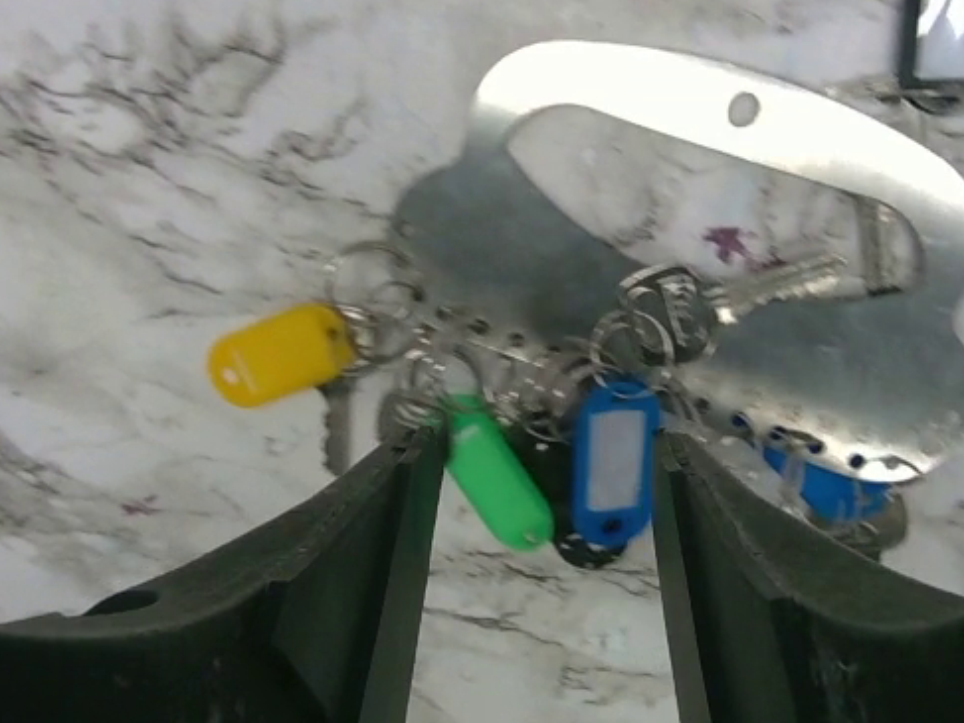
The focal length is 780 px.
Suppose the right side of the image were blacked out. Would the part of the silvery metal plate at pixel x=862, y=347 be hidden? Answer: Yes.
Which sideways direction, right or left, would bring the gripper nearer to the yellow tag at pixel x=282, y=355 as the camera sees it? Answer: Left.
